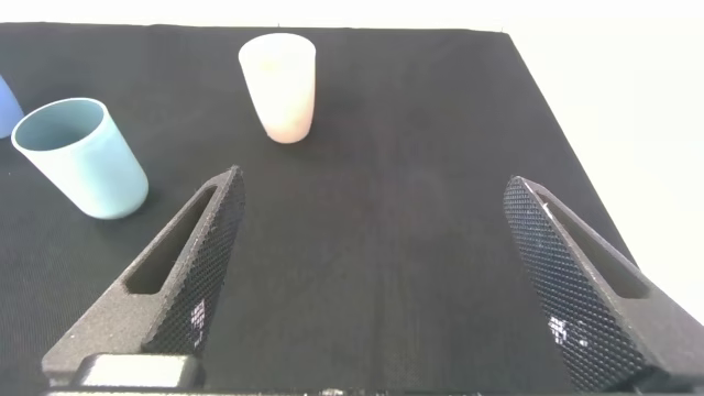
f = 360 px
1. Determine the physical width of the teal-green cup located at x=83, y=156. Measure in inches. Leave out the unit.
2.9
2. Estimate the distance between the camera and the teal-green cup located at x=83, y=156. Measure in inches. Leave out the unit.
11.5
